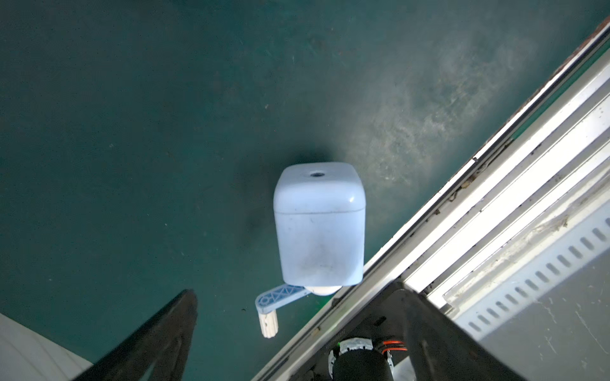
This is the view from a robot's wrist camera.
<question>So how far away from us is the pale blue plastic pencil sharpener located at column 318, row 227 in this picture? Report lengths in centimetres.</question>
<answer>~11.5 centimetres.</answer>
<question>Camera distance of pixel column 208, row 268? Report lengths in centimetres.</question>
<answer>~23.0 centimetres.</answer>
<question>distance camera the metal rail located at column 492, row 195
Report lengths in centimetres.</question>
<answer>~18.7 centimetres.</answer>
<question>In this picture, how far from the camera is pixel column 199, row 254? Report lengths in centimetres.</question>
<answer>~22.5 centimetres.</answer>
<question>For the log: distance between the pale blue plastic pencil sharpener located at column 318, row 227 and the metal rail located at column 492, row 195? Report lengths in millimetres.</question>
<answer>~175 millimetres.</answer>
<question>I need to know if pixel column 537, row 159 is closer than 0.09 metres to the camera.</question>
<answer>No.</answer>
